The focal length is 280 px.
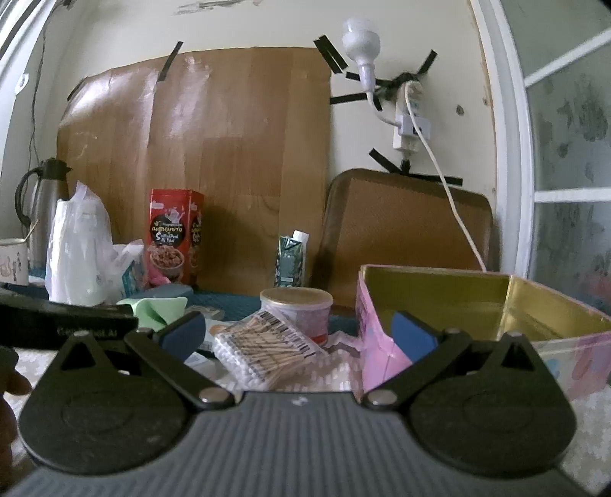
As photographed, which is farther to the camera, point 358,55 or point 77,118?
point 77,118

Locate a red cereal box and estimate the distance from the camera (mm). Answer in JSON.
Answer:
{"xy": [172, 237], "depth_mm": 471}

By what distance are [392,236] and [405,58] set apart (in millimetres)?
424

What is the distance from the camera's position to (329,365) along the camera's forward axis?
258 millimetres

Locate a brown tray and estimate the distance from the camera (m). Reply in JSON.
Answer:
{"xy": [405, 237], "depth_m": 0.521}

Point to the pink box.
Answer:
(372,344)

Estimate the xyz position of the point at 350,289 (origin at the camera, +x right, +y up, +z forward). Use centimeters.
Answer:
(10.4, -8.5, 54.5)

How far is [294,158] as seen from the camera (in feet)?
1.81

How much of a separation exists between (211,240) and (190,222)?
0.10 metres

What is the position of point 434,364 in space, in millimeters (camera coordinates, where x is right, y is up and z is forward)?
(38, -33, 67)

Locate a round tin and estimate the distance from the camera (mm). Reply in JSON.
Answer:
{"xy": [298, 310], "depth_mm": 294}

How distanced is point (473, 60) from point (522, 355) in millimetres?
782

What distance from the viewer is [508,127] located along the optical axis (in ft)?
1.58

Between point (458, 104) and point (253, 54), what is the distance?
0.49 metres

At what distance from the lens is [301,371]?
24.7cm

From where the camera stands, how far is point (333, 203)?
21.77 inches

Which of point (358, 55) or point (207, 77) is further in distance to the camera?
point (207, 77)

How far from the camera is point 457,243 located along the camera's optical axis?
0.50 meters

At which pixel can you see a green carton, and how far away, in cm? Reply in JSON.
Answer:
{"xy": [292, 264], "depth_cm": 50.4}

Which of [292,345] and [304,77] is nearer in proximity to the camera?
[292,345]

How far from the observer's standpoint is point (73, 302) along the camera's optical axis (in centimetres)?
25.6

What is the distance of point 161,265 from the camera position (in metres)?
0.47
